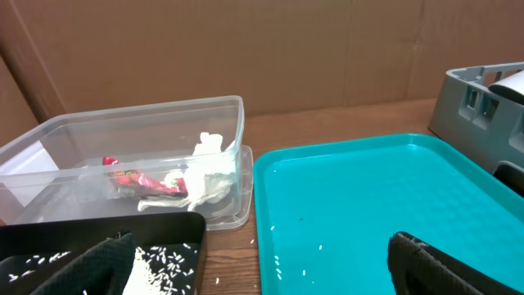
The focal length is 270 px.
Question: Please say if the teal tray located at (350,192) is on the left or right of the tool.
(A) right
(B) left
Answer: A

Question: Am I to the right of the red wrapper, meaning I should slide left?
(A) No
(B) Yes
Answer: B

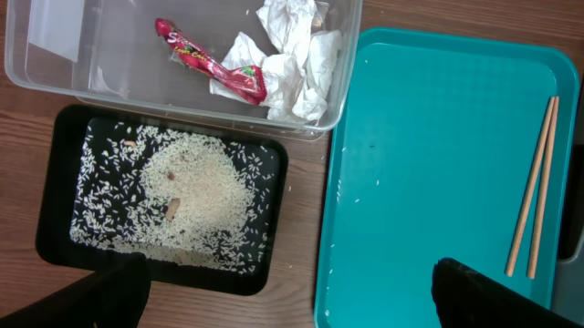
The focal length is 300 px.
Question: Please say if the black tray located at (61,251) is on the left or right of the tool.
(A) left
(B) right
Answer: A

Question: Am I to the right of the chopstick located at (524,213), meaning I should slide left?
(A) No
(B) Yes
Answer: A

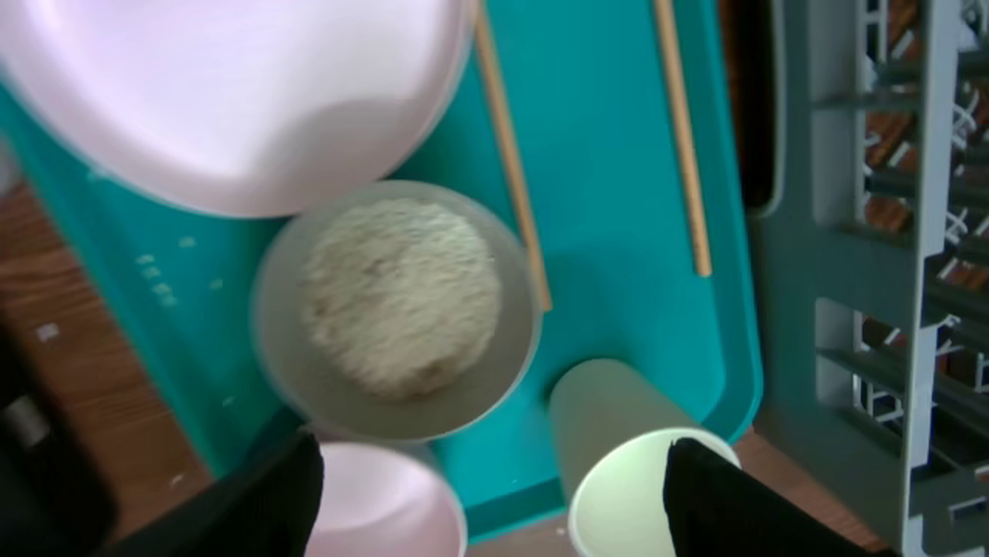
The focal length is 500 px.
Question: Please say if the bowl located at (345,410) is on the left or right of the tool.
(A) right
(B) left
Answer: B

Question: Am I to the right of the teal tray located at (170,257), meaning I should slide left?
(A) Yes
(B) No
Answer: A

